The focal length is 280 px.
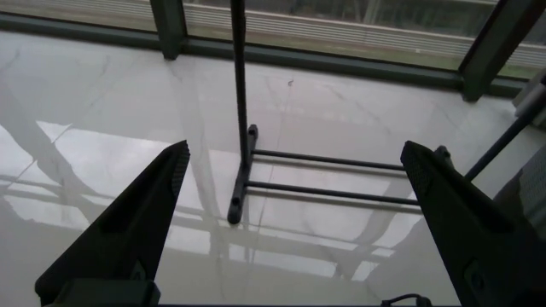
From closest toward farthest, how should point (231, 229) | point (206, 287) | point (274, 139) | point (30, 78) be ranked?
point (206, 287) → point (231, 229) → point (274, 139) → point (30, 78)

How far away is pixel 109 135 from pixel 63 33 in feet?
2.930

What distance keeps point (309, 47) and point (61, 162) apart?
3.859 ft

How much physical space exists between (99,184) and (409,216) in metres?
0.987

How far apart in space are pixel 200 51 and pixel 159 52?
22.4 centimetres

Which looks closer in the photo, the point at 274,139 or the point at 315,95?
the point at 274,139

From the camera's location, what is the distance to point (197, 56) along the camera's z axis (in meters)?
1.437

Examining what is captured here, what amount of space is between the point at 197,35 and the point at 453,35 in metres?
1.256

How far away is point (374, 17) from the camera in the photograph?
4.181 ft

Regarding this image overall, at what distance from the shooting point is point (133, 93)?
1200 mm

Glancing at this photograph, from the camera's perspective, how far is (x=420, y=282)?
2.395 feet

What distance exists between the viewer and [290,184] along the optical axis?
0.922 metres

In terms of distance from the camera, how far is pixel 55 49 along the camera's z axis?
1.404 metres

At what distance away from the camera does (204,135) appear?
1053 millimetres

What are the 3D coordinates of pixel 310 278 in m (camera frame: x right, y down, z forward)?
(0.107, 0.327, 0.722)

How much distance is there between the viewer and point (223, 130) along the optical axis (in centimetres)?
107.8

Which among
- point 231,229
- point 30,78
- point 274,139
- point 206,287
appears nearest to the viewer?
point 206,287

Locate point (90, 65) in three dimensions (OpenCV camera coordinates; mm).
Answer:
(-868, -427, 1327)

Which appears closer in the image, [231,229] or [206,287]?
[206,287]

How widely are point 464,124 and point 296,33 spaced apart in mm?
877

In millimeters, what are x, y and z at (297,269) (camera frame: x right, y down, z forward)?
(73, 308, 737)

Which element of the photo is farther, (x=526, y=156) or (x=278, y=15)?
(x=278, y=15)

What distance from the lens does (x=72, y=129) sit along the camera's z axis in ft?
3.392
